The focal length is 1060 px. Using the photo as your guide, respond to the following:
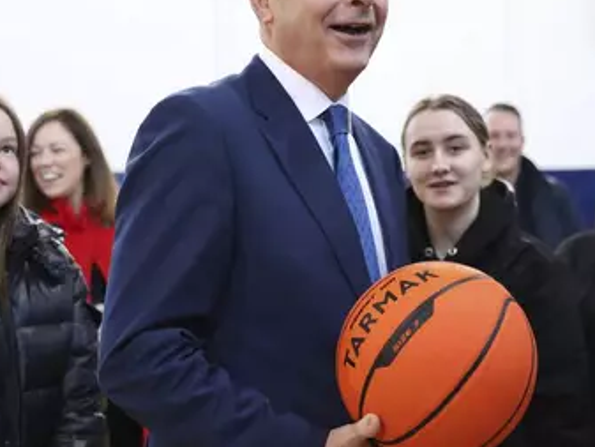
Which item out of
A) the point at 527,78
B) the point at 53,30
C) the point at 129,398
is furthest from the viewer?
the point at 527,78

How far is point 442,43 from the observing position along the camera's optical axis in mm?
9790

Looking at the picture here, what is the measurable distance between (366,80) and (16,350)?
23.7 feet

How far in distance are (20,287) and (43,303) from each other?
0.20ft

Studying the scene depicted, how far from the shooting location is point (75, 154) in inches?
144

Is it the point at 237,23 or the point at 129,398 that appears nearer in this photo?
the point at 129,398

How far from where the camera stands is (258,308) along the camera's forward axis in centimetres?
151

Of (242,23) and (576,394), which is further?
(242,23)

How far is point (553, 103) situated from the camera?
10447 mm

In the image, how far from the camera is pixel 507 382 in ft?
4.97

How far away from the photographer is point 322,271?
1522 millimetres

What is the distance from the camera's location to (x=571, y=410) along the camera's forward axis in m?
2.35

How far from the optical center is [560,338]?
2.37 meters

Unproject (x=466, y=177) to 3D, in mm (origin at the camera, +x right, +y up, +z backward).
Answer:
(409, 111, -2554)

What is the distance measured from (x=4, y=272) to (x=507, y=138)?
3.05 meters

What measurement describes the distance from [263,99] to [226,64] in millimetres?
7201

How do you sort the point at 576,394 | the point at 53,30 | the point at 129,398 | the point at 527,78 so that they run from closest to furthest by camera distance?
the point at 129,398, the point at 576,394, the point at 53,30, the point at 527,78

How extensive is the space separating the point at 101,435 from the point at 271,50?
117 centimetres

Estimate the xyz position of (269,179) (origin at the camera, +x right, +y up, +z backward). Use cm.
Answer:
(-4, 6, -152)

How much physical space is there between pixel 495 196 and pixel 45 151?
67.1 inches

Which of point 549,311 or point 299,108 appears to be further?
point 549,311

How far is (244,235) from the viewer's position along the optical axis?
150 centimetres

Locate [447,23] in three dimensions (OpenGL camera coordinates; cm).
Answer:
(139, 185, -981)
